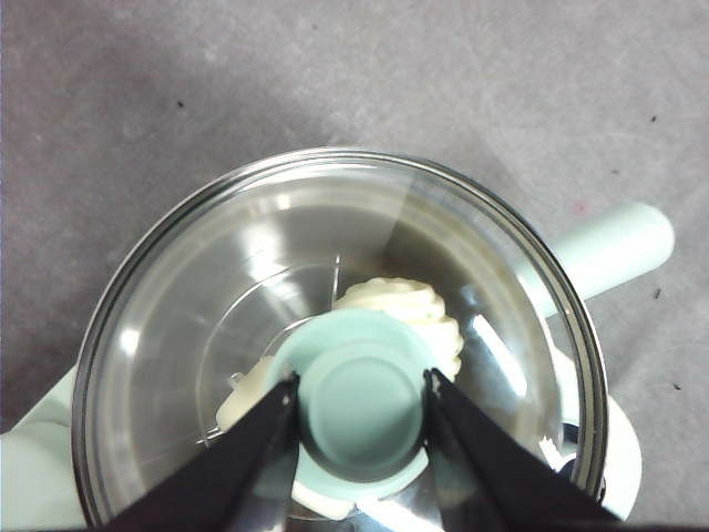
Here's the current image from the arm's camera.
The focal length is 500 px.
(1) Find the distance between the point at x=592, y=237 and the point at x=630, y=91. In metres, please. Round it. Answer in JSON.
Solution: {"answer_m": 0.21}
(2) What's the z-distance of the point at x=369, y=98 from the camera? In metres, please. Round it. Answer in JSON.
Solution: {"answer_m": 0.34}
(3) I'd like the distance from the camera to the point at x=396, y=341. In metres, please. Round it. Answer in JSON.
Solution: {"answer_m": 0.12}
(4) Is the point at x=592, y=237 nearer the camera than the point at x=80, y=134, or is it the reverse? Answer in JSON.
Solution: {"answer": "point at x=592, y=237"}
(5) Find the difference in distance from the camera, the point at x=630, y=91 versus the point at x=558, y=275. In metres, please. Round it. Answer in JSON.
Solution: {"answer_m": 0.21}
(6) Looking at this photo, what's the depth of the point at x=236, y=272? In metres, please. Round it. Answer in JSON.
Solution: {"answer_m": 0.17}
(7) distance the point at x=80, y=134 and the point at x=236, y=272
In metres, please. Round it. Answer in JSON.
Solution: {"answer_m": 0.21}
